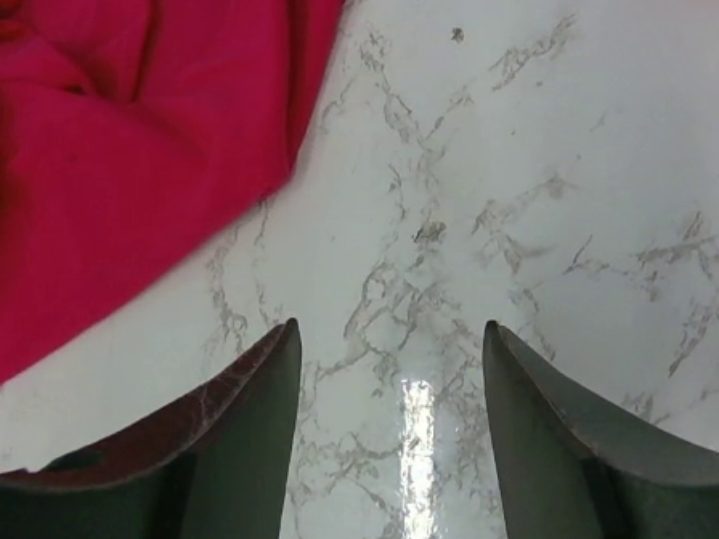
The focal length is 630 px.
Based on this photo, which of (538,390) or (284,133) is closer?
(538,390)

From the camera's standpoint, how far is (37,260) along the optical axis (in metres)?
0.321

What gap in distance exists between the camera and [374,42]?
0.269m

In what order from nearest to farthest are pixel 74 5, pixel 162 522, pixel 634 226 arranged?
pixel 162 522, pixel 634 226, pixel 74 5

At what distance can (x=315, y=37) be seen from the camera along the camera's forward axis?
0.906 ft

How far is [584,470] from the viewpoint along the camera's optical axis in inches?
2.71

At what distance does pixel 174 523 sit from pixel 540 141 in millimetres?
196

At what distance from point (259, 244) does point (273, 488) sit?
16.9 cm

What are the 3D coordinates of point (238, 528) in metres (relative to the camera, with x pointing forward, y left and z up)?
(0.094, 0.018, -0.038)

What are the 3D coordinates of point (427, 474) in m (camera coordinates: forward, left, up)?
(0.225, -0.025, -0.073)

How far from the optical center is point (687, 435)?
0.190 m

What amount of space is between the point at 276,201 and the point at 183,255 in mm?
51

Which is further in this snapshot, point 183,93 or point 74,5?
point 74,5

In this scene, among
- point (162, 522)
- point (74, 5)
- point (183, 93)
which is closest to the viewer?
point (162, 522)

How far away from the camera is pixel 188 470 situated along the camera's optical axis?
73 millimetres

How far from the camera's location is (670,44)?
0.699ft

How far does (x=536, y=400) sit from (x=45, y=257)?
0.290 meters

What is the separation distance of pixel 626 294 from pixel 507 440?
0.110 m

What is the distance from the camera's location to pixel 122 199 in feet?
0.998

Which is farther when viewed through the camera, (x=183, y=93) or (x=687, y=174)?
(x=183, y=93)

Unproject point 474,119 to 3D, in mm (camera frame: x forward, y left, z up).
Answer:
(241, -45, 59)

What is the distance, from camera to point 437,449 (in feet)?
0.739

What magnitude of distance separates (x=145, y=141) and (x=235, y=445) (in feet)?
0.783
